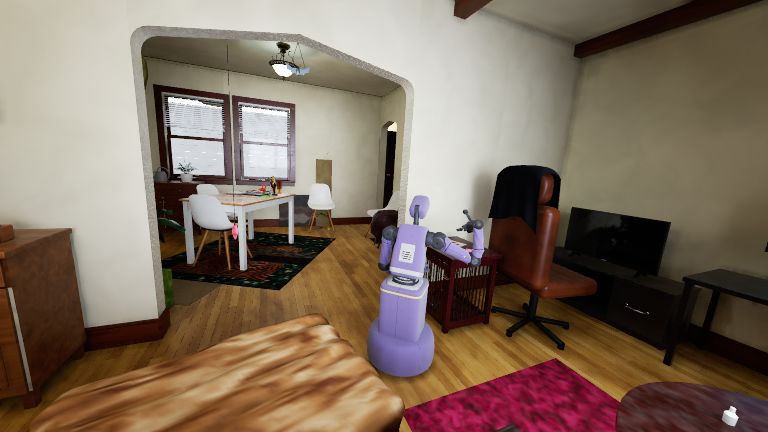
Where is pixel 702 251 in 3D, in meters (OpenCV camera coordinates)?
(2.432, 0.271, 2.055)

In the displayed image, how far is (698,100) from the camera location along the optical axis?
2060mm

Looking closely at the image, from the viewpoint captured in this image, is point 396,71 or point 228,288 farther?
point 228,288

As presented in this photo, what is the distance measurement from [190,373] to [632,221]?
3080 mm

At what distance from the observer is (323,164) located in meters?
5.07

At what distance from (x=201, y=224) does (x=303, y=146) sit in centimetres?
249.0

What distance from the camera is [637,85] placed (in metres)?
2.40

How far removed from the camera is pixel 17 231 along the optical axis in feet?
4.49

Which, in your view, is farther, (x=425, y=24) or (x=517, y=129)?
(x=517, y=129)

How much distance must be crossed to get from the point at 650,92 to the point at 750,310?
179.1 centimetres

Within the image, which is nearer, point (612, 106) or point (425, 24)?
point (425, 24)

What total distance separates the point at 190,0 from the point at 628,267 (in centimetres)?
364.8

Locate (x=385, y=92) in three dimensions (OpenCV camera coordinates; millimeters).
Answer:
(28, -2280, 4968)

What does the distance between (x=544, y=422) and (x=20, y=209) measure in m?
2.94

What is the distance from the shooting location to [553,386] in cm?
158.1

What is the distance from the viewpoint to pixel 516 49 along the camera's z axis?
247.9cm

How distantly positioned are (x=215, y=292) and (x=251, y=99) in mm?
3327

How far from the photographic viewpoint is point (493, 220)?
2.20 metres

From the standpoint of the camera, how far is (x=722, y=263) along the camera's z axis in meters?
1.97

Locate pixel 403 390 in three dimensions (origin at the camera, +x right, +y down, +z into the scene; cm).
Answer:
(10.8, 97.0, 149.5)

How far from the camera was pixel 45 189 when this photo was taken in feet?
4.76

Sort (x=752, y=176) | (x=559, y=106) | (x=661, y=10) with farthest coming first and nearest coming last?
(x=559, y=106), (x=661, y=10), (x=752, y=176)

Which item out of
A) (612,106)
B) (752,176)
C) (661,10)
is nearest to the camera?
(752,176)
